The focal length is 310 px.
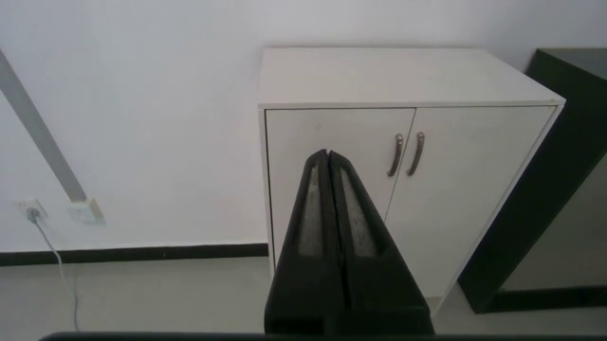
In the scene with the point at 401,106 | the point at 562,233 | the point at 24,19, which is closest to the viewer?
the point at 401,106

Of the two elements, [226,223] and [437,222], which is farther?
[226,223]

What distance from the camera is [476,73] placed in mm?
619

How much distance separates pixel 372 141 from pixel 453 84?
19.0 centimetres

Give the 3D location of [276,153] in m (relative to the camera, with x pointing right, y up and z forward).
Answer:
(-0.044, 0.038, 0.544)

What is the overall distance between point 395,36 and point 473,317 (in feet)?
3.211

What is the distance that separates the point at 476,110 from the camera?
535 millimetres

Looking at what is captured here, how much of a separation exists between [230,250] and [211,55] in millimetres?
715

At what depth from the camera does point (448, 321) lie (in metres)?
1.054

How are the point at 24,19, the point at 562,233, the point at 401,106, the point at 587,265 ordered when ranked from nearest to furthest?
the point at 401,106
the point at 24,19
the point at 562,233
the point at 587,265

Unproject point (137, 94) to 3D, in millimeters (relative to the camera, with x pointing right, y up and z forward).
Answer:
(-408, 202, 768)

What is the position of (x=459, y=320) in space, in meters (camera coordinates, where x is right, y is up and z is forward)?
(0.545, -0.502, 1.068)

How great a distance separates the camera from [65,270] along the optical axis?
3.719 feet

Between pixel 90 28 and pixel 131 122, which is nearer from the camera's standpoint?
pixel 90 28

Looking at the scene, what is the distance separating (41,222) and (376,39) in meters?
1.170

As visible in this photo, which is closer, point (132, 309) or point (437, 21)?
point (437, 21)

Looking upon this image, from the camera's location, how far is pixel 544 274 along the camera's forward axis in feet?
3.101

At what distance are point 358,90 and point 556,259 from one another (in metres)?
0.823

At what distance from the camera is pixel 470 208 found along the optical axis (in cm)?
69.9

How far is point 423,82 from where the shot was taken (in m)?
0.571

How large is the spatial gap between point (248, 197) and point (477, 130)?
68.6 centimetres

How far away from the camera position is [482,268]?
996 millimetres

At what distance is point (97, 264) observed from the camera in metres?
1.151
